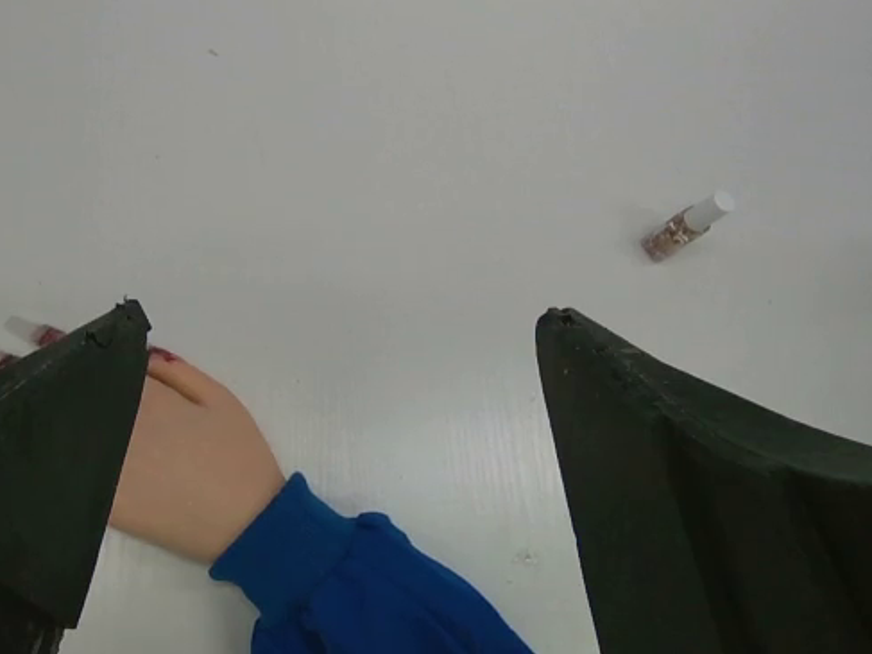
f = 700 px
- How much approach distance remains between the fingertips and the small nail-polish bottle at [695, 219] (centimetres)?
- ~22.8 cm
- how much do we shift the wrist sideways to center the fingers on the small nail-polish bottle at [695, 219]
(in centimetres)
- right 22.2 cm
